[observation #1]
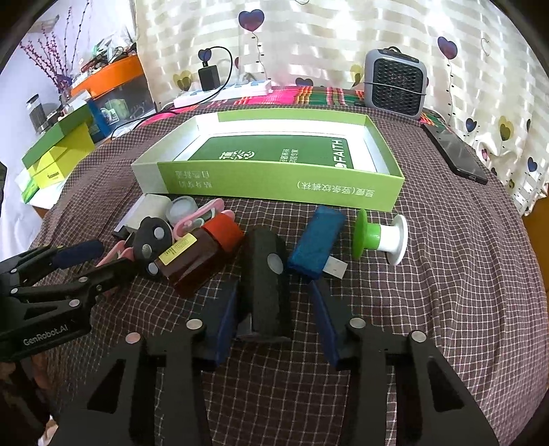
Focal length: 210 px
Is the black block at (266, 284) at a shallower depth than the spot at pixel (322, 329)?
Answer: no
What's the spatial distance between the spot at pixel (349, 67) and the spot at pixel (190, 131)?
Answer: Roughly 42.3 centimeters.
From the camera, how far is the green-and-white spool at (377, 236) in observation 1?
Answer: The camera is 11.7 centimeters from the green-and-white spool at (377, 236) in observation 1.
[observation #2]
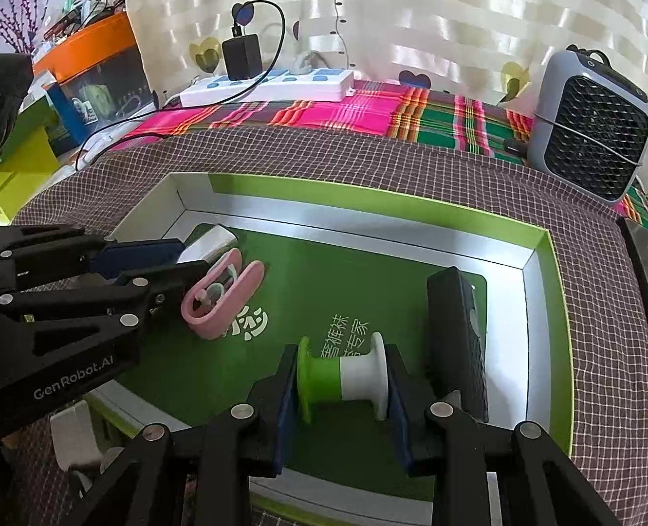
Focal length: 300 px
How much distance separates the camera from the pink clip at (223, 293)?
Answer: I'd say 13.5 centimeters.
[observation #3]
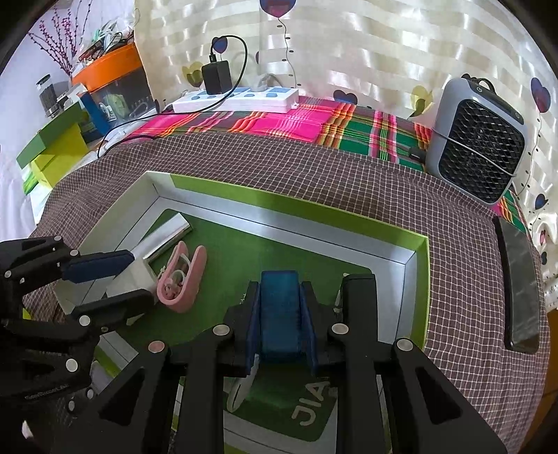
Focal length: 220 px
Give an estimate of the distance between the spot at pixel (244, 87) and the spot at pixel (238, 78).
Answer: Roughly 2.4 centimeters in a straight line.
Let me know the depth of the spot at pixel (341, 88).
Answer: The camera is 31.2 centimeters from the spot at pixel (341, 88).
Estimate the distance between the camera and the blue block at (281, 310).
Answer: About 10.8 centimeters.
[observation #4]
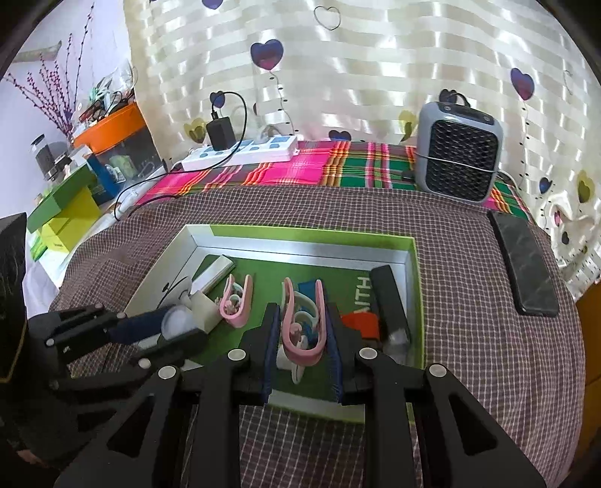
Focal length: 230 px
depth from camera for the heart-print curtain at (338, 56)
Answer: It's roughly 29.0 centimeters from the lens.
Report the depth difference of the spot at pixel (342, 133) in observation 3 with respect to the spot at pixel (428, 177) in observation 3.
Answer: Close to 6.9 centimeters.
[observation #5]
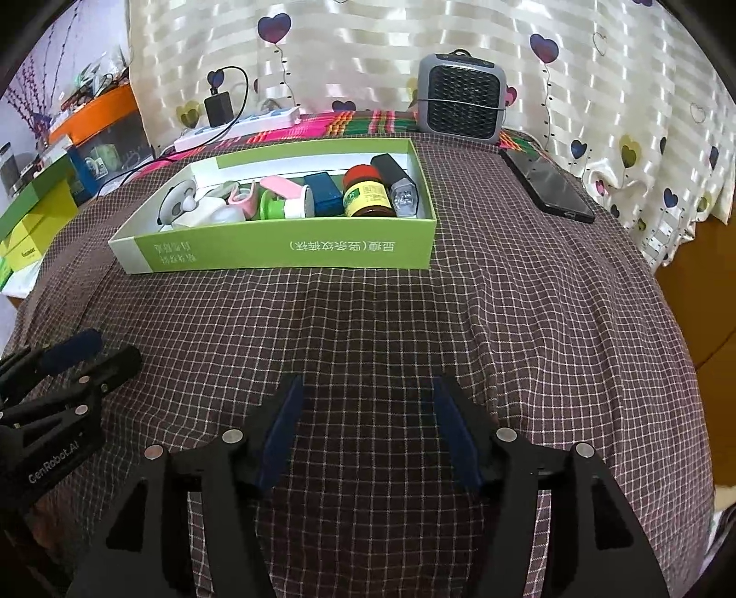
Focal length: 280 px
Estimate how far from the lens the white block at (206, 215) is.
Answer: 18.3 centimeters from the camera.
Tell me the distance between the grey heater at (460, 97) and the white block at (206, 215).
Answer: approx 32.4 centimeters
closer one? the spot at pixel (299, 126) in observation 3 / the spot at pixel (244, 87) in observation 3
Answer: It looks like the spot at pixel (299, 126) in observation 3 is nearer.
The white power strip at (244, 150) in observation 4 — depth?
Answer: Roughly 40.2 centimeters.
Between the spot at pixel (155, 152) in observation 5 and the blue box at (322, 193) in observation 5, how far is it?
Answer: Estimated: 56.1 centimeters.
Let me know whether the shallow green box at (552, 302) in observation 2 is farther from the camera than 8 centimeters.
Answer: yes
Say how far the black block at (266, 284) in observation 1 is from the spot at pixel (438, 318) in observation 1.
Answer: About 11.2 centimeters.
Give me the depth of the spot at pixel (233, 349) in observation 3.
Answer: Around 7.0 centimeters.
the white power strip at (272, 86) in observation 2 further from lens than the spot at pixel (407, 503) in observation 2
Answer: yes
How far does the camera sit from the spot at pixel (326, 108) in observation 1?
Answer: Estimated at 32.0 centimeters.
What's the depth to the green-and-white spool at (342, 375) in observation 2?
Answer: It's 9.7 centimeters away.
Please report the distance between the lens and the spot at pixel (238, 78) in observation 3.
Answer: Somewhere near 35.9 centimeters.
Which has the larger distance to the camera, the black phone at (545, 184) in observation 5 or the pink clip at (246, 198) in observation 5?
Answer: The black phone is the farther one.
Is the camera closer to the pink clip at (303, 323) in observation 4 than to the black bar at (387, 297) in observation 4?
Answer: yes
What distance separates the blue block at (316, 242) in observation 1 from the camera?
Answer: 13.0 centimeters, roughly.
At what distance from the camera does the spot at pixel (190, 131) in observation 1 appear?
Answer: Around 25.5 centimeters.
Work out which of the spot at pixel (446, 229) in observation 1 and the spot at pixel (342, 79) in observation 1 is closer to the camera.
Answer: The spot at pixel (446, 229) in observation 1.
